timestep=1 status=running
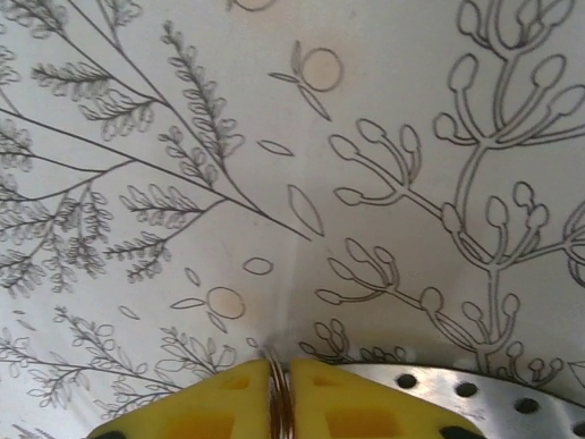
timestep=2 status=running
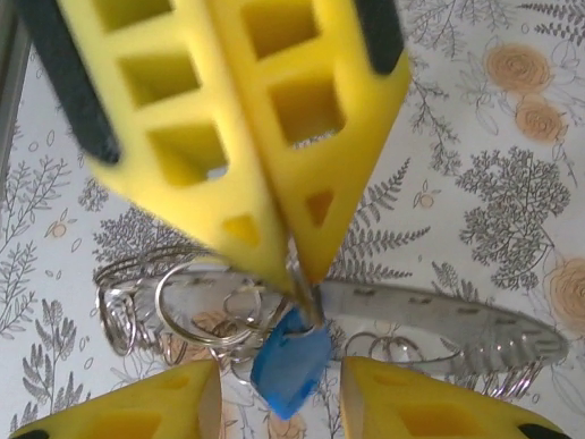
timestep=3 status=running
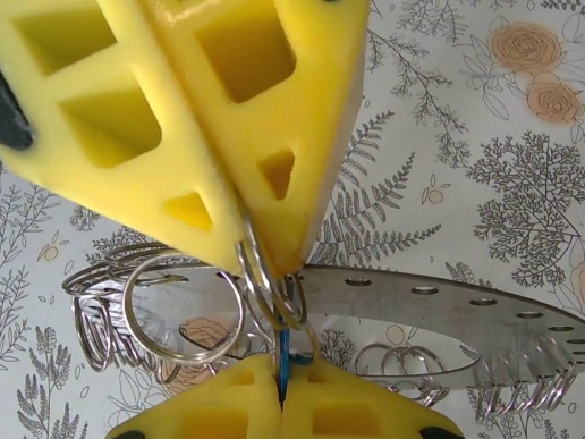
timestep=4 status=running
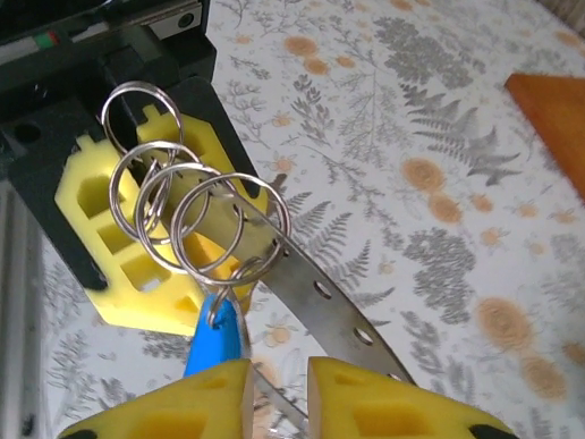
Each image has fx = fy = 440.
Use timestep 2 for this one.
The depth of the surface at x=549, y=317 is 22.0 centimetres.
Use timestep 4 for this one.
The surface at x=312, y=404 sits 8.4 centimetres from the camera.
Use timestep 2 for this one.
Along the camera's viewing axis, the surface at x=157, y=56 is 6.4 centimetres out.
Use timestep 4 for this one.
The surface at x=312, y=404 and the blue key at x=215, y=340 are 3.3 centimetres apart.
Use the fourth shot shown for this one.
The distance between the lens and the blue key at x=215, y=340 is 10.7 centimetres.
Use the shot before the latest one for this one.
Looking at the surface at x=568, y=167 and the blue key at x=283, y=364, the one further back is the surface at x=568, y=167.
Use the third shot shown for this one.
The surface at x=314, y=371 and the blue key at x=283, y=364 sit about 0.6 centimetres from each other.
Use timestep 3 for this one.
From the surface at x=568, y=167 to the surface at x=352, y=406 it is 21.3 centimetres.
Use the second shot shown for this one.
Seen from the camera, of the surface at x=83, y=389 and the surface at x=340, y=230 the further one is the surface at x=83, y=389.
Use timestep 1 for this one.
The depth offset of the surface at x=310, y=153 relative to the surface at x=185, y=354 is -3.2 centimetres.
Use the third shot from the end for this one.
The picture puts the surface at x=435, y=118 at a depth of 26.8 centimetres.
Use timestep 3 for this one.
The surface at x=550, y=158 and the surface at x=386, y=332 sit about 12.7 centimetres from each other.
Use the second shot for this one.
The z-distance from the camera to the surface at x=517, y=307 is 22.2 centimetres.
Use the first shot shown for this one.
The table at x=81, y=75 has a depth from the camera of 8.2 centimetres.
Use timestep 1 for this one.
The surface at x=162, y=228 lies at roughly 9.4 centimetres from the camera.
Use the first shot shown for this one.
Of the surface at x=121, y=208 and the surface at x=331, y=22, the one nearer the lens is the surface at x=331, y=22.
